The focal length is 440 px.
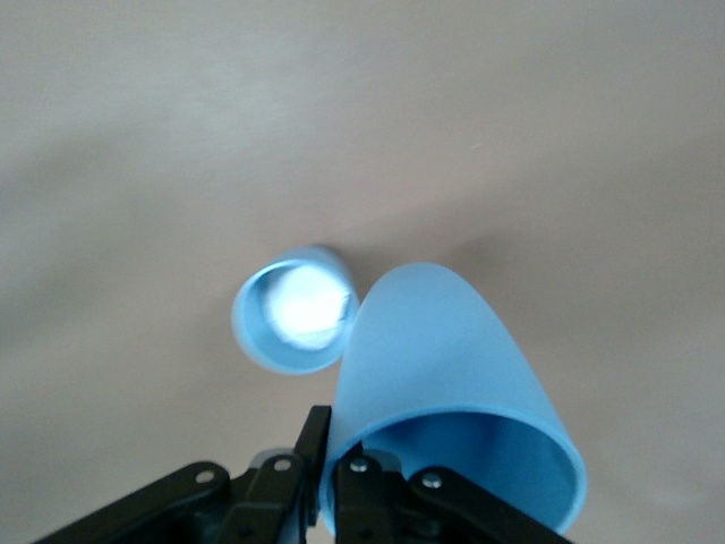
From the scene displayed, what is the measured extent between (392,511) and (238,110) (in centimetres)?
33.1

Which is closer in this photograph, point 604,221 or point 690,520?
point 604,221

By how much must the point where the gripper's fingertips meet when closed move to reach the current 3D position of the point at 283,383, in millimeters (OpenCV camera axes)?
(-66, 44, 251)

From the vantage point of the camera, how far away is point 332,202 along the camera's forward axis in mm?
371

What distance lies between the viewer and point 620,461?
17.92 inches

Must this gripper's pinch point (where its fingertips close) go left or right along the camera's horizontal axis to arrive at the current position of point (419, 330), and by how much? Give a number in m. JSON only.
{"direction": "right", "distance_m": 0.029}

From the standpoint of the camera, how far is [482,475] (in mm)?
157

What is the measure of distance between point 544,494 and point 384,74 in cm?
31.3

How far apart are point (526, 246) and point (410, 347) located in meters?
0.284

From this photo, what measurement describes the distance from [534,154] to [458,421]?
26.7 cm

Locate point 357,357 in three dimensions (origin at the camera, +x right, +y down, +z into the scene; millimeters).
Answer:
(-3, 29, 152)

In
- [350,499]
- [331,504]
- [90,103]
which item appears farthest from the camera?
[90,103]

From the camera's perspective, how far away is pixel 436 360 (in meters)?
0.130

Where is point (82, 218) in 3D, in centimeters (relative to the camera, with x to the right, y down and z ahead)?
(-23.9, -4.7, 36.6)

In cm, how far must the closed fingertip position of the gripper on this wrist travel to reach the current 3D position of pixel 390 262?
23.7

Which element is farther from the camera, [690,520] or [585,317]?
[690,520]

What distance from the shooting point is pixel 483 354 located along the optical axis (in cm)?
13.4

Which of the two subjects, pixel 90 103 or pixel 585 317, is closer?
pixel 90 103

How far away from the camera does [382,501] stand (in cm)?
9.8

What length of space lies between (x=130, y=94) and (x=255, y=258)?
0.529ft

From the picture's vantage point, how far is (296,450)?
0.128m

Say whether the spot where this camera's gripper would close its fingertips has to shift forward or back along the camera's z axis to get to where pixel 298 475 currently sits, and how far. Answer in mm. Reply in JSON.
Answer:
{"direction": "back", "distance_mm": 51}

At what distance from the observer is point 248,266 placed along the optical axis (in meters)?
0.383

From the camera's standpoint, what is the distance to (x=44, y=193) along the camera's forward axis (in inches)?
14.17

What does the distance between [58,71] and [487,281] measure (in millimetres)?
389

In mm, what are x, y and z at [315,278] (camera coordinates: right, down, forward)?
(-43, 4, 379)

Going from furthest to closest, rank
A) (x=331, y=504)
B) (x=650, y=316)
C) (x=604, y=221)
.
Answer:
(x=650, y=316), (x=604, y=221), (x=331, y=504)
